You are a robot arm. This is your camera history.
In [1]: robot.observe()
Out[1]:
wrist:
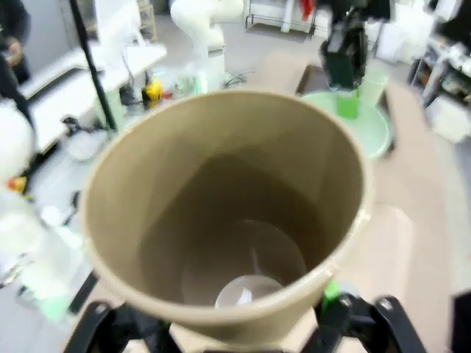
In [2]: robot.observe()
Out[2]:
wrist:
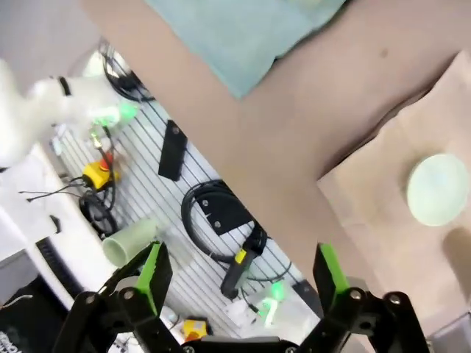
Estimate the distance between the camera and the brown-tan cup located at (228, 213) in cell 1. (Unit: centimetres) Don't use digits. sixteen centimetres
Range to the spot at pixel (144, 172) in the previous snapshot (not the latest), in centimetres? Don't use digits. eleven centimetres
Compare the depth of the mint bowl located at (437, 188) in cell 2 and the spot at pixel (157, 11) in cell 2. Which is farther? the spot at pixel (157, 11) in cell 2
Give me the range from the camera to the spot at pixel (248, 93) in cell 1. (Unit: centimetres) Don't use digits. eleven centimetres
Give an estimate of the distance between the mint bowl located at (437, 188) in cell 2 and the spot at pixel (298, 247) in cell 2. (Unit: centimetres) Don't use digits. twenty-seven centimetres
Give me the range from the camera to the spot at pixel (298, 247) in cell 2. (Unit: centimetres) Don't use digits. forty-eight centimetres
